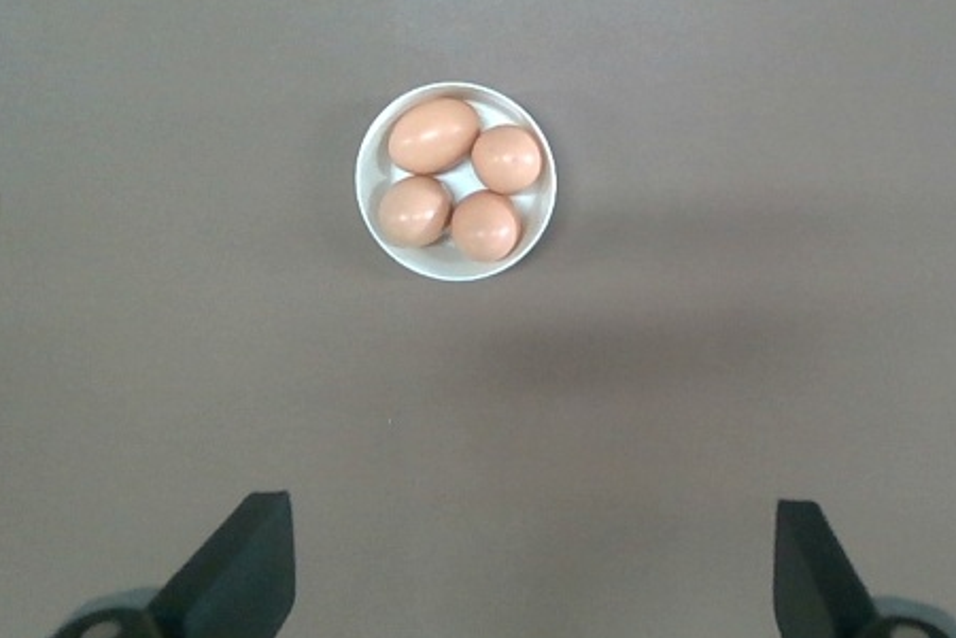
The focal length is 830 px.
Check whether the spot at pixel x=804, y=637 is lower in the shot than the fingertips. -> Yes.
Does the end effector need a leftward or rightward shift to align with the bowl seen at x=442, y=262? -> Left.
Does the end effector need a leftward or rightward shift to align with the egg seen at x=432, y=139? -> Left.
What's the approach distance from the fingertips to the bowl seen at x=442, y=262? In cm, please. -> 34.4 cm.
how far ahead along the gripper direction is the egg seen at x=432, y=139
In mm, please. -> 339 mm.
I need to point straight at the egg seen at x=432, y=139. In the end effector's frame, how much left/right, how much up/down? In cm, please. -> 8.4 cm left; 6.8 cm up.
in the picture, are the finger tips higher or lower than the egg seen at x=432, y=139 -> Lower.
